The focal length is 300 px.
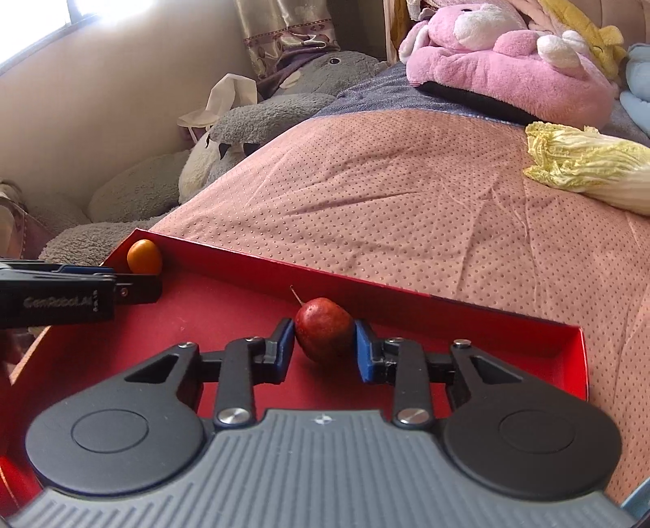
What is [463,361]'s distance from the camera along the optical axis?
80 mm

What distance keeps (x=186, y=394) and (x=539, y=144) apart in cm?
36.0

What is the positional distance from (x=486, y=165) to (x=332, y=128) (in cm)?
19.6

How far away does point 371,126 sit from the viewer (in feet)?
1.15

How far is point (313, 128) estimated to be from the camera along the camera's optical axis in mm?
405

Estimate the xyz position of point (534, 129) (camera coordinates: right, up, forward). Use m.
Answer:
(0.240, 0.143, 0.265)

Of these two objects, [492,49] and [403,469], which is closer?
[403,469]

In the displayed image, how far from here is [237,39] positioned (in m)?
1.09

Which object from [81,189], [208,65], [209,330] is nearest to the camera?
[209,330]

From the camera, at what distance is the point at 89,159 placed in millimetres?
769

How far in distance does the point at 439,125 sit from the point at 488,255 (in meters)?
0.21

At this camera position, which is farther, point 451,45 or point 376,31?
point 376,31

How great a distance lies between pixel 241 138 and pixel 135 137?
57.2 centimetres

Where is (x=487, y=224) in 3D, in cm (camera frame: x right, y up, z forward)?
(13.2, 2.5, 22.1)

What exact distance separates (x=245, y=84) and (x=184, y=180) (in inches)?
17.69

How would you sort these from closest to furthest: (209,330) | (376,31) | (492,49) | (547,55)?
(209,330) < (547,55) < (492,49) < (376,31)

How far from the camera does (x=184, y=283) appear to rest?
0.710 feet

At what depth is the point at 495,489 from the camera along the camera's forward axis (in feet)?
0.11

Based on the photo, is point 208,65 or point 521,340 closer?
point 521,340

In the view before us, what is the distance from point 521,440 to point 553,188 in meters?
0.30

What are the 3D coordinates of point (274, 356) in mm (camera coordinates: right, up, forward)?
(-17, -33, 96)

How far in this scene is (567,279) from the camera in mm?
175

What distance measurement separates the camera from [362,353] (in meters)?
0.11
